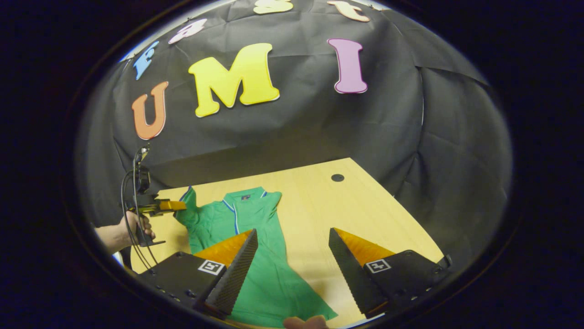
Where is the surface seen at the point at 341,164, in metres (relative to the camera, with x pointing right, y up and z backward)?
(0.231, 0.019, -0.671)

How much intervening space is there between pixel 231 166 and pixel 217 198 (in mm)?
175

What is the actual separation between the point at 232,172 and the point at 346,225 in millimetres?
540

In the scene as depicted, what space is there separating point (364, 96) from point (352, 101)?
0.064 meters

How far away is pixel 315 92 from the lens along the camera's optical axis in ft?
1.591

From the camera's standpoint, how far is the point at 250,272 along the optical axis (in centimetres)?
25.9

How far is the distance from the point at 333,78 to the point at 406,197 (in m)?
0.822

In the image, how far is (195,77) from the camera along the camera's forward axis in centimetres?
37.8

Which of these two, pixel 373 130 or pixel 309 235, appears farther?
pixel 373 130

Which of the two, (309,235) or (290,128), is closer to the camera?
(309,235)

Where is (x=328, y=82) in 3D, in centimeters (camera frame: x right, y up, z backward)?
(13.9, 37.5, -46.1)

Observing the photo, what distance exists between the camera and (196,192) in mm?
591

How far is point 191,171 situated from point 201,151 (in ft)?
0.475

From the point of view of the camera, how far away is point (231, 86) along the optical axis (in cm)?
43.9

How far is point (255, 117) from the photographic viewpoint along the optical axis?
0.521 metres

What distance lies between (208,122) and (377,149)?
0.784 meters

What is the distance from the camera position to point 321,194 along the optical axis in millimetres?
515

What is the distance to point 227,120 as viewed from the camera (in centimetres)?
51.0

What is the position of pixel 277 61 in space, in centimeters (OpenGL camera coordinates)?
(-5.7, 45.1, -40.5)

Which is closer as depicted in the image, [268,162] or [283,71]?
[283,71]

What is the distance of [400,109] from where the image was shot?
0.501 metres
